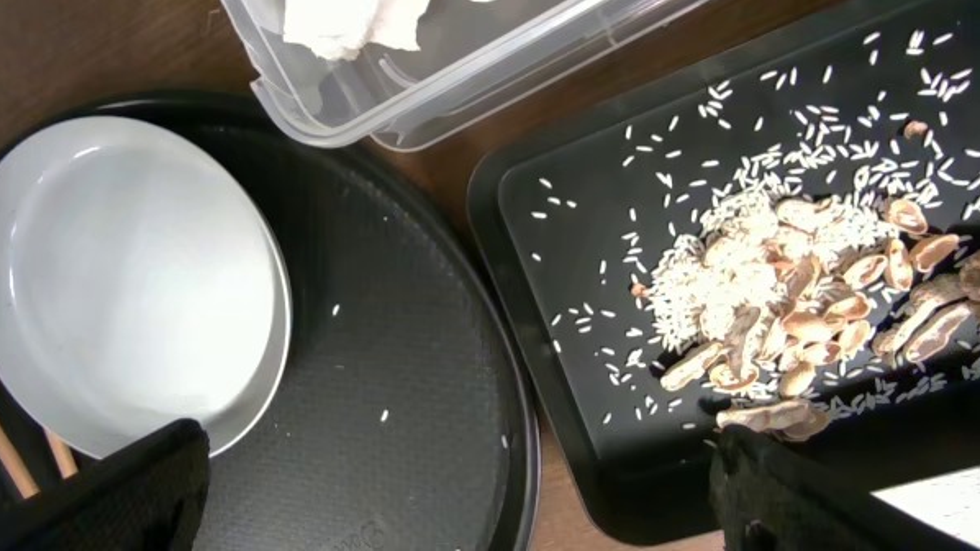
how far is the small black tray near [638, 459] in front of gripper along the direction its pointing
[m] 0.127 m
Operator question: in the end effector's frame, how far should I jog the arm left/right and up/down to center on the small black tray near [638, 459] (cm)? 9.0 cm right, then 13.3 cm down
